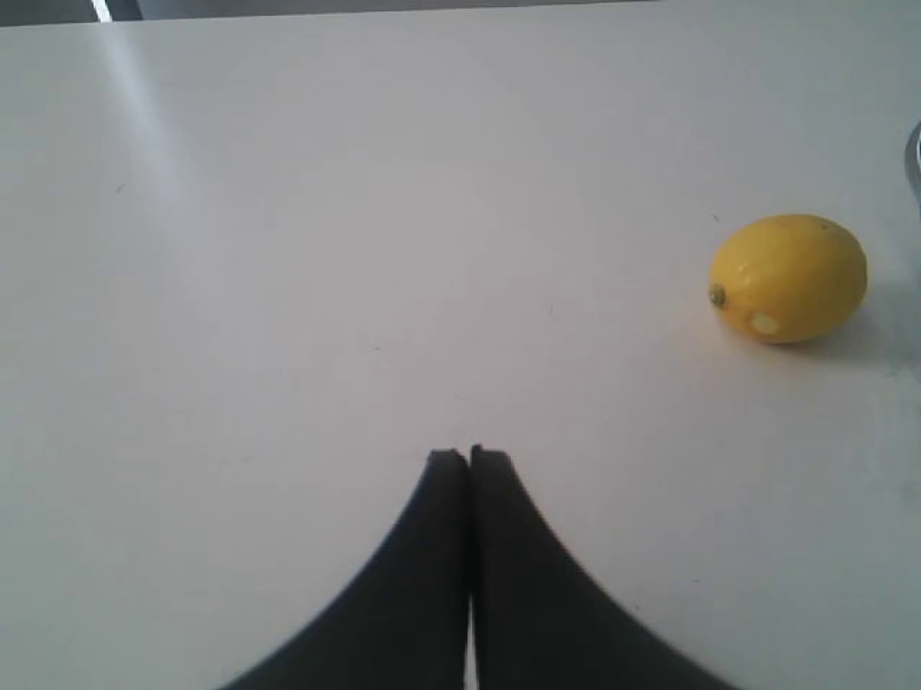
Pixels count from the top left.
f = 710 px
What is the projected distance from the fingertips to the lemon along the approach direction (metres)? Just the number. 0.17
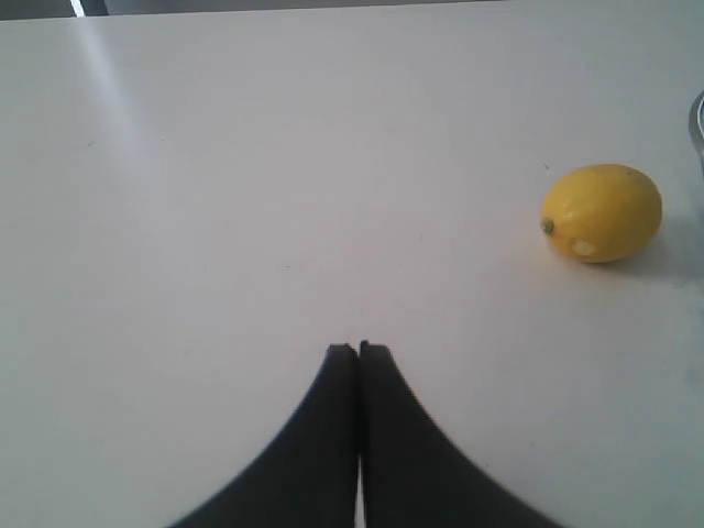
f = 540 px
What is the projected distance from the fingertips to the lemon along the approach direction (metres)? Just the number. 0.17
